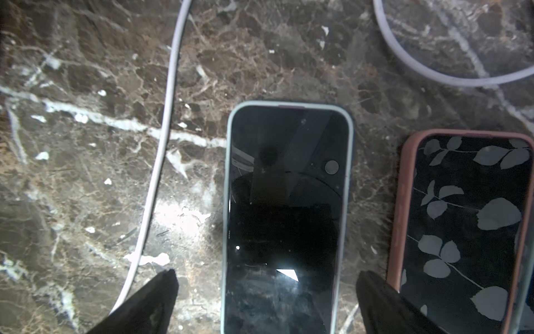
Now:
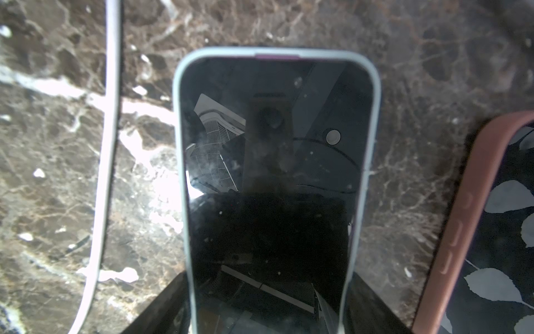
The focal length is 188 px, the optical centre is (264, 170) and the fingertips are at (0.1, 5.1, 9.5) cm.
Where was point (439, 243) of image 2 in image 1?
[392, 225]
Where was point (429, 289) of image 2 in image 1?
[390, 262]
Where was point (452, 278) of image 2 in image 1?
[401, 248]
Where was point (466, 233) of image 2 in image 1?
[405, 212]
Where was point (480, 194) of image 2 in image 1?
[408, 185]
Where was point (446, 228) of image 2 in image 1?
[395, 212]
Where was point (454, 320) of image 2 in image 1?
[407, 277]
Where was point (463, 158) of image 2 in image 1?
[397, 162]
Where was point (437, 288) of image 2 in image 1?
[394, 259]
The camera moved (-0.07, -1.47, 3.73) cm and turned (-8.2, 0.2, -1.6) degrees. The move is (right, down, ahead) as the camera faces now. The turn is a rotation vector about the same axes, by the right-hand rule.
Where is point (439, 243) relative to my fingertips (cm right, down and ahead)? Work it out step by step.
Same point in image 1: (392, 225)
Lens distortion: small
Without the rotation = (392, 225) rotated by (8.2, -0.2, 1.6) degrees = (386, 200)
Parallax in x = 386 - 439 = -53 px
Pixels from centre = 386 - 264 = 122 px
Depth = (focal length * move right - pixels from centre * move ahead) / parallax = (188 * (-0.07) - 122 * 3.73) / (-53) = (-13.16 - 455.06) / (-53) = -468.22 / (-53) = 8.8 cm
Right of the camera: about 8.3 cm
Down from the camera: about 3.2 cm
From the fingertips = (right, down, depth) - fingertips = (8.3, 3.2, 8.8) - (0.1, 5.1, 9.5) = (8.2, -1.9, -0.7) cm
Between the fingers? no
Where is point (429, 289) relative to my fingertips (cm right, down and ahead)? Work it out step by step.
Same point in image 1: (390, 262)
Lens distortion: small
Without the rotation = (390, 262) rotated by (8.2, -0.2, 1.6) degrees = (380, 234)
Parallax in y = 234 - 289 = -55 px
Pixels from centre = 234 - 170 = 64 px
Depth = (focal length * move down - pixels from centre * move ahead) / parallax = (188 * (-1.47) - 64 * 3.73) / (-55) = (-276.36 - 238.72) / (-55) = -515.08 / (-55) = 9.4 cm
Right of the camera: about 8.3 cm
Down from the camera: about 5.5 cm
From the fingertips = (right, down, depth) - fingertips = (8.3, 5.5, 9.4) - (0.1, 5.1, 9.5) = (8.2, 0.4, -0.1) cm
Between the fingers? no
